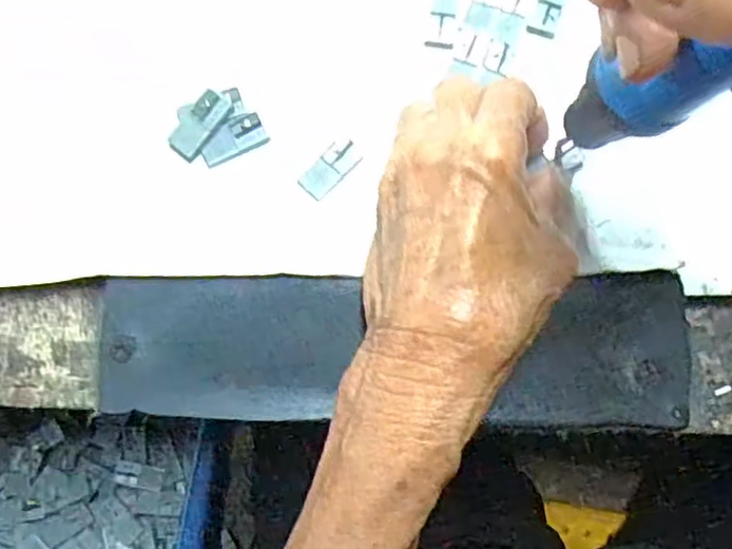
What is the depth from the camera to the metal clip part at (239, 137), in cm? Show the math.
Opposite edges: (200, 155), (263, 126)
Real size across the view: about 2.8 cm
Apparent size = sqrt((263 - 200)^2 + (155 - 126)^2) = 69 px
Focal length: about 680 px
Distance from the camera = focal length * real size / apparent size = 680 * 2.8 / 69 = 27.6 cm
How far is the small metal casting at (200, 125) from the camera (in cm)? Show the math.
Opposite edges: (219, 91), (174, 151)
Real size across the view: about 3.0 cm
Apparent size = sqrt((219 - 174)^2 + (151 - 91)^2) = 75 px
Distance from the camera = focal length * real size / apparent size = 680 * 3.0 / 75 = 27.2 cm
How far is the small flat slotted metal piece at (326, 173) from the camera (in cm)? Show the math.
Opposite edges: (306, 192), (355, 143)
Real size across the view: about 2.7 cm
Apparent size = sqrt((355 - 306)^2 + (192 - 143)^2) = 69 px
Distance from the camera = focal length * real size / apparent size = 680 * 2.7 / 69 = 26.6 cm
